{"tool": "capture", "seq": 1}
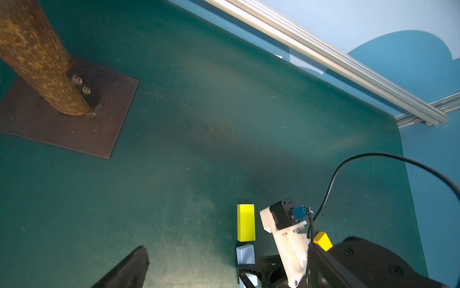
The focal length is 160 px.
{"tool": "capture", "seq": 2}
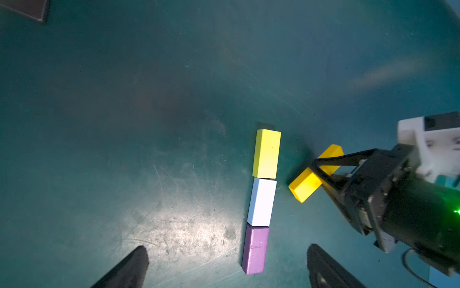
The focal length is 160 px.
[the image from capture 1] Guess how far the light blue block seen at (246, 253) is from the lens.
273 mm
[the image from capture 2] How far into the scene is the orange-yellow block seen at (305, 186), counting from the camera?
223 mm
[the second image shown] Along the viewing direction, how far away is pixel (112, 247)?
169 mm
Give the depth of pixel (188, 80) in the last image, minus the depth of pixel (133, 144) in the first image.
-81 mm
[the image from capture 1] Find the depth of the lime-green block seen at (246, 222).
284 mm
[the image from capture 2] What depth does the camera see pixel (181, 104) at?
180 mm
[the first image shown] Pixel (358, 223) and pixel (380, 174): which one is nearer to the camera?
pixel (358, 223)
